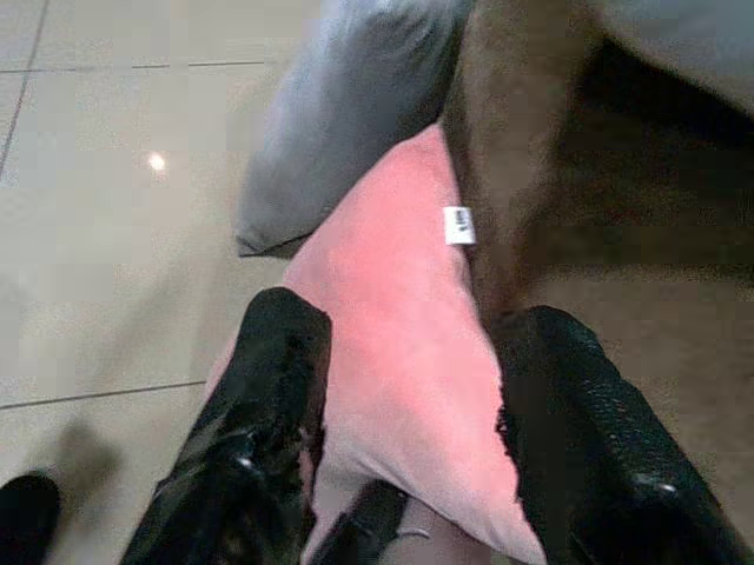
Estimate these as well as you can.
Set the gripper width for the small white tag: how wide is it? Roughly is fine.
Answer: Approximately 0.02m
